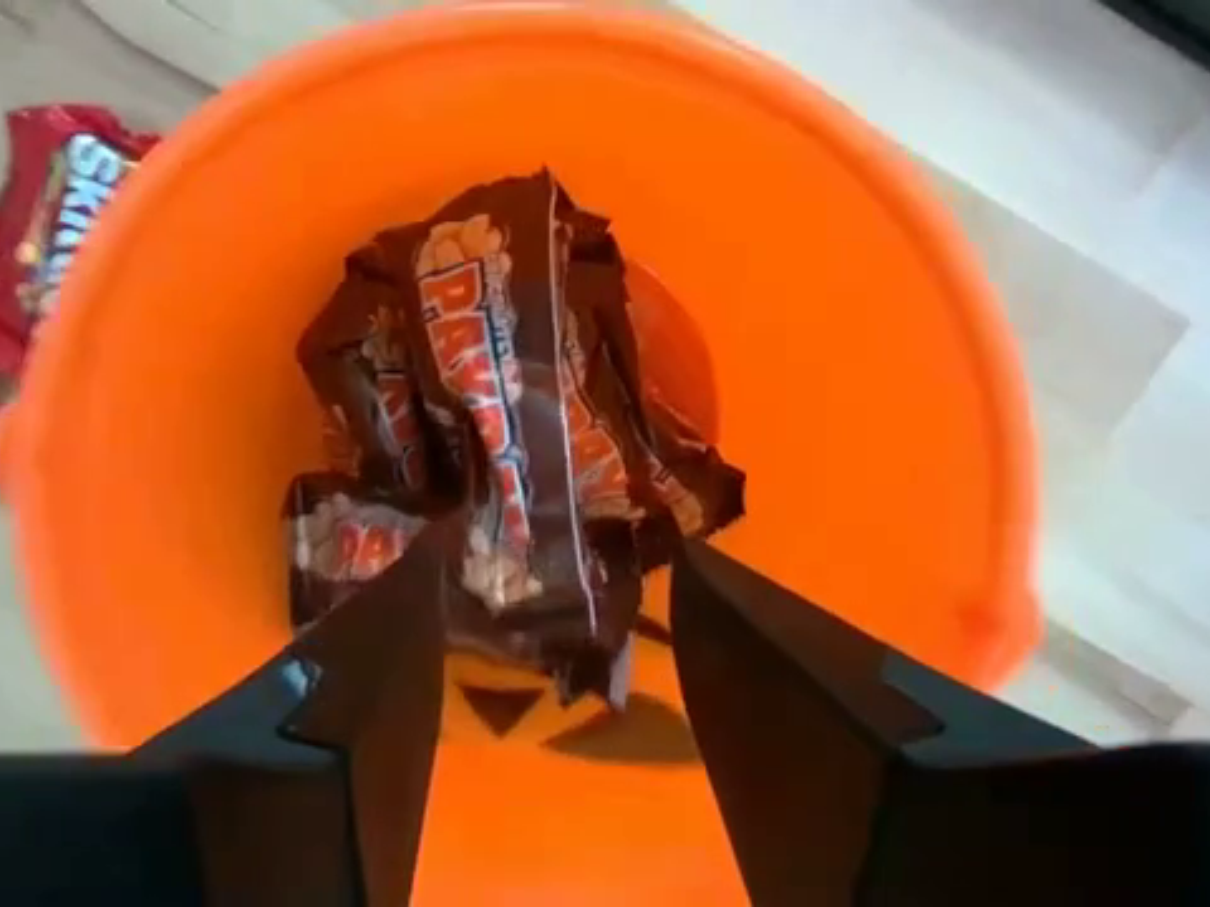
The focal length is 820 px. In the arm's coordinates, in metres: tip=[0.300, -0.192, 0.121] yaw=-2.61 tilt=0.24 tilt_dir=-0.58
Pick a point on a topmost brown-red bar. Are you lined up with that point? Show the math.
Topmost brown-red bar: pixel (543, 605)
Going straight down, the gripper lands at: (584, 516)
Offset right in the image ≈ -0.008 m
Offset up in the image ≈ -0.019 m
Image right, in the arm's axes = (cos(yaw), sin(yaw)) = (cos(-2.61), sin(-2.61)) = (-0.862, -0.507)
Image up, in the arm's axes = (-sin(yaw), cos(yaw)) = (0.507, -0.862)
Move = offset right × image right + offset up × image up = -0.008 × (-0.862, -0.507) + (-0.019) × (0.507, -0.862) = (-0.003, 0.020) m
Goal = tip + move = (0.300, -0.192) + (-0.003, 0.020) = (0.297, -0.172) m
Length of the move = √((-0.003)² + 0.020²) = 0.02022 m
Lined up (within 0.02 m)? 0.02022 ≥ 0.02, so no
